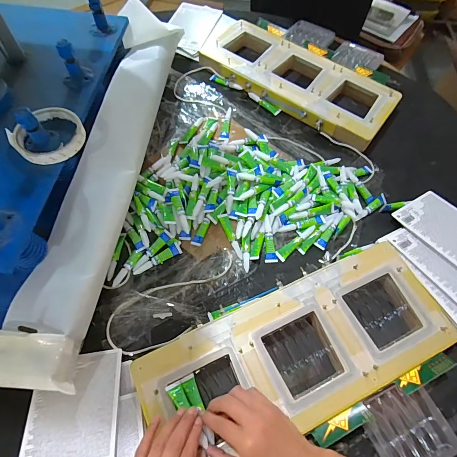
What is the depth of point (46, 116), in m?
0.421
